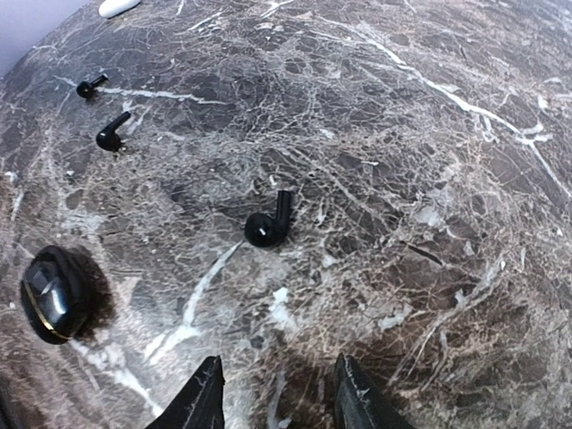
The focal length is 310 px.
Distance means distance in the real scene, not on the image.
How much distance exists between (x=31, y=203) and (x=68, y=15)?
53.4cm

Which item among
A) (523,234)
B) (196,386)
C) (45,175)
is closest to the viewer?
(196,386)

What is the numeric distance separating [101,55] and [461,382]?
1.313 ft

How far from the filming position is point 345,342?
0.371 ft

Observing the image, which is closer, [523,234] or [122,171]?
[523,234]

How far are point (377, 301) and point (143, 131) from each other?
17.6cm

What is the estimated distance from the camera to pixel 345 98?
17.0 centimetres

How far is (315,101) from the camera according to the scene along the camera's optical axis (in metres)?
0.172

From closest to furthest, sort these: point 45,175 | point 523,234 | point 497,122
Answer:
point 523,234, point 497,122, point 45,175

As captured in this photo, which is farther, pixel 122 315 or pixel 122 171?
pixel 122 171

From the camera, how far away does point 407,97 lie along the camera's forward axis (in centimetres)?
16.3

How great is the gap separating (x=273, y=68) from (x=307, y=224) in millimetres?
120

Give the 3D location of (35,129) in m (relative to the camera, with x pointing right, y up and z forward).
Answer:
(-0.244, 0.087, 0.233)

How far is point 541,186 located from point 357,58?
5.57 inches

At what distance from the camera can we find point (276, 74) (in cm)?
19.0

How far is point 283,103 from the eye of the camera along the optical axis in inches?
6.93

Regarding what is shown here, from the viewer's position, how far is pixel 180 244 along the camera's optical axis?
14.5cm

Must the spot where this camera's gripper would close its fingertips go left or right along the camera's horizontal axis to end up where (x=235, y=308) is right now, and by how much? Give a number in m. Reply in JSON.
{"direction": "left", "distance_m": 0.018}

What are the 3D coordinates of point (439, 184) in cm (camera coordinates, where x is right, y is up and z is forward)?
(7.9, 1.5, 13.6)

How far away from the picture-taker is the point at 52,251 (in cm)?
13.5

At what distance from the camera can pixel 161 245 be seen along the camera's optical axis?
0.147 m

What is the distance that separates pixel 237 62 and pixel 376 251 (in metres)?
0.166

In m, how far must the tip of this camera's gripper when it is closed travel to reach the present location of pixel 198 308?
0.052

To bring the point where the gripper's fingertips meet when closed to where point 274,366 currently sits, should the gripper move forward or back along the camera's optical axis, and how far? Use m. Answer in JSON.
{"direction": "forward", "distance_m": 0.020}

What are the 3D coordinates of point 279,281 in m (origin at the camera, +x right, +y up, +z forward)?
(0.001, -0.028, 0.129)

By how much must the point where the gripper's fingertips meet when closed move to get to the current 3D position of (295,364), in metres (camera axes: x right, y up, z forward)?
(0.007, -0.008, 0.019)
